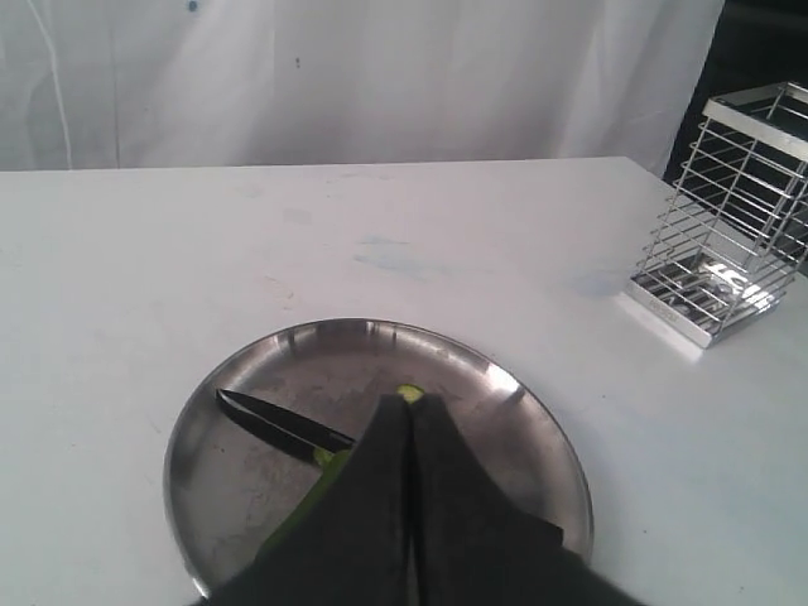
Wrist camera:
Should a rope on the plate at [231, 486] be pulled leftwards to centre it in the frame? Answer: No.
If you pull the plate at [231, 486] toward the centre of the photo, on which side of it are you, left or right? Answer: Right.
